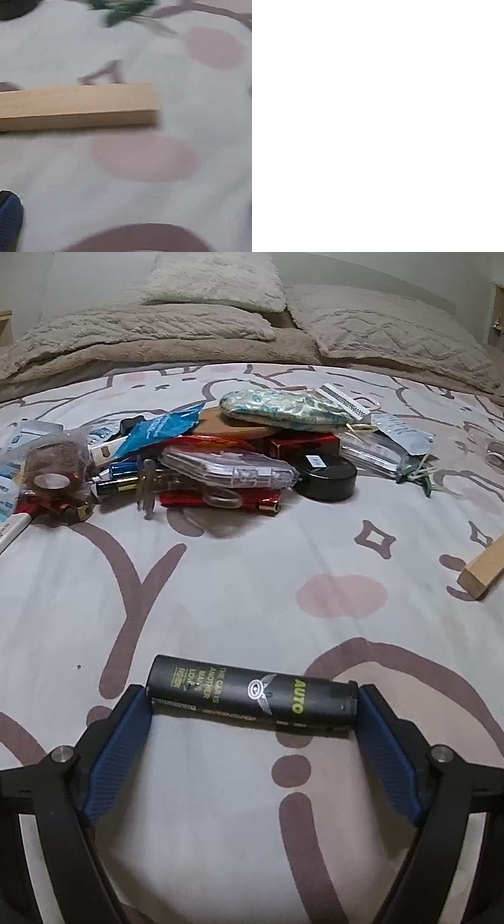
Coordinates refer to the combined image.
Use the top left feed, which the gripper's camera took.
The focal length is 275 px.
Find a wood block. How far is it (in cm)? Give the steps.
Position in the image: (64, 106)
Edge pixels: (59, 86), (61, 130)
Span in the image = √((61 − 59)² + (130 − 86)²) = 44 px
Physical span ≈ 2.2 cm
Depth = focal length × physical span / span in the image = 275 × 2.2 / 44 = 13.8 cm
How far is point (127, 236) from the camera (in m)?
0.102
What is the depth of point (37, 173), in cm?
11.7
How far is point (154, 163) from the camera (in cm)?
12.3
